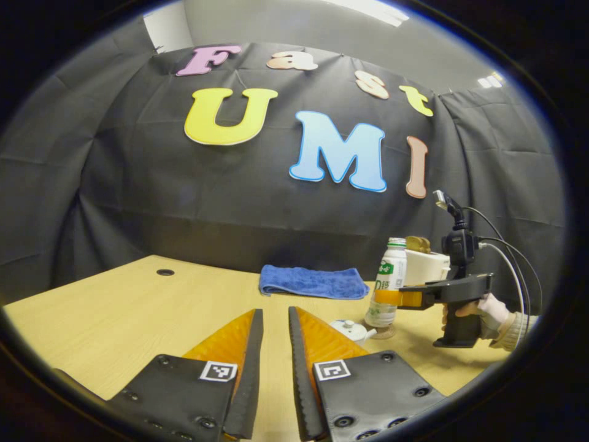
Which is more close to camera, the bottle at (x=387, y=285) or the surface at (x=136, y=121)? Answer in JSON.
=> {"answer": "bottle at (x=387, y=285)"}
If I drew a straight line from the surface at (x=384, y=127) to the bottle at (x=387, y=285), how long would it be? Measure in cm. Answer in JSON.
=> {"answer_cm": 77.4}
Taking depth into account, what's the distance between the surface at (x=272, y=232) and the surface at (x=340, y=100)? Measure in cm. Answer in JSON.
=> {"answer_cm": 73.0}
